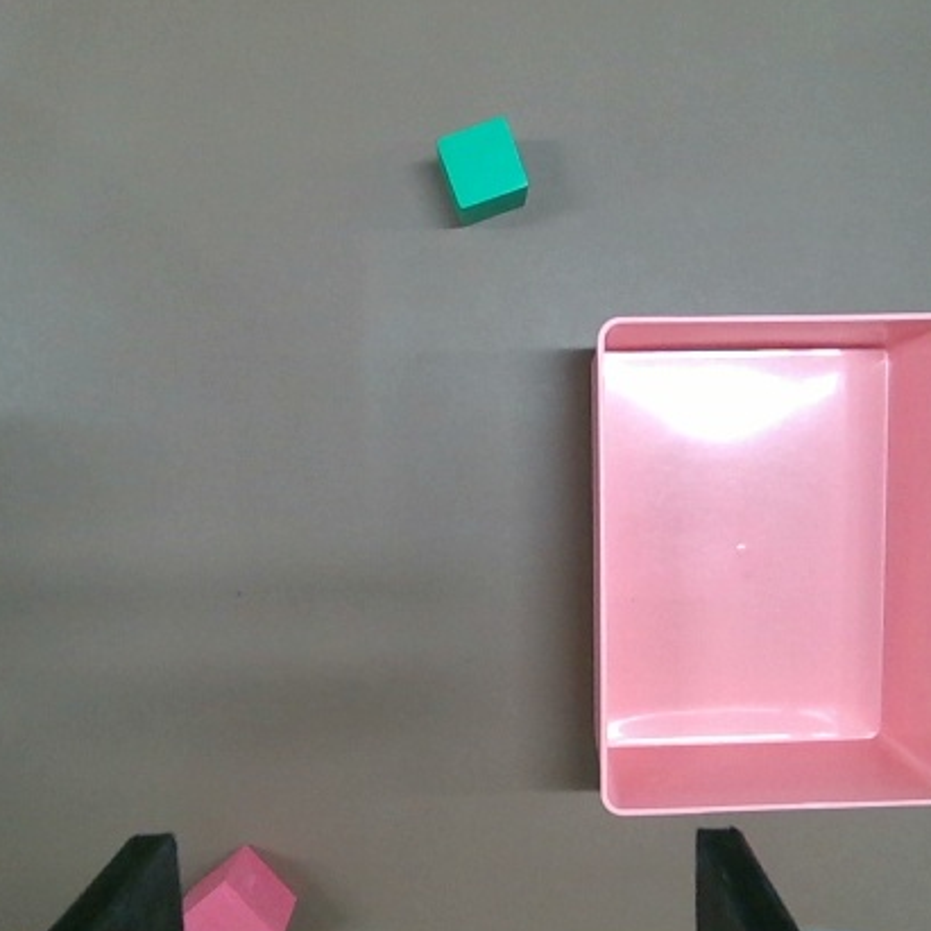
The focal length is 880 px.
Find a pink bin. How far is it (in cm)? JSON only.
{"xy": [787, 458], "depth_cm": 65.4}
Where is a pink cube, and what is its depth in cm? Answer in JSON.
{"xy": [236, 907], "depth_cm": 60.8}
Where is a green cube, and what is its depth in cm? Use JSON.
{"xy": [483, 171], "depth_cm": 59.0}
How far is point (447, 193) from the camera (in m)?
0.630
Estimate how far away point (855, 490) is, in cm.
65.7
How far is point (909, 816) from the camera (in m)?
0.682
